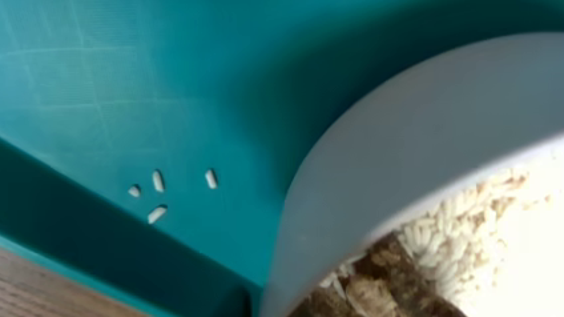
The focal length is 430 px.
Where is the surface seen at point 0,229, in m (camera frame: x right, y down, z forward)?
(-0.058, 0.015, 0.086)

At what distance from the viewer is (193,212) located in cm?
11.0

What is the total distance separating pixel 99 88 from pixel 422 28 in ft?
0.22

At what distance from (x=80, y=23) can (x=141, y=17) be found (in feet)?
0.04

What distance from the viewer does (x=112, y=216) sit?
0.342ft

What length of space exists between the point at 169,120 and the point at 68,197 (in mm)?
31

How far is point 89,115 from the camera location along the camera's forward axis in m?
0.09

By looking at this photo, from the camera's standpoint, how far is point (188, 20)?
8.3 cm

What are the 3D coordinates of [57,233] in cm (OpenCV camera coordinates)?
(-5.0, 1.7, 9.3)

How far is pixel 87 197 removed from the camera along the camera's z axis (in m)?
0.10

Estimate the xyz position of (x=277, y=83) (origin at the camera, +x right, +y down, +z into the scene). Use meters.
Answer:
(-0.001, -0.016, 0.092)

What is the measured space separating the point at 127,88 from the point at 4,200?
0.04 metres

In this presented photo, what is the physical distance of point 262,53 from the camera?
0.290 ft

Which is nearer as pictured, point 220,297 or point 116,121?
point 116,121

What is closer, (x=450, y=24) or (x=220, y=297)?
(x=450, y=24)

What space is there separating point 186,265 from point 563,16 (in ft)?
0.34

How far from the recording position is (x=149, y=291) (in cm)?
10.2

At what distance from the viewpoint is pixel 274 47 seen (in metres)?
0.09

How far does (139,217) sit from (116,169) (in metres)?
0.01

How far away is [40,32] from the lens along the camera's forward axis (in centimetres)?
8.1

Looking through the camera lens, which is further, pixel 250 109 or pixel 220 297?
pixel 220 297
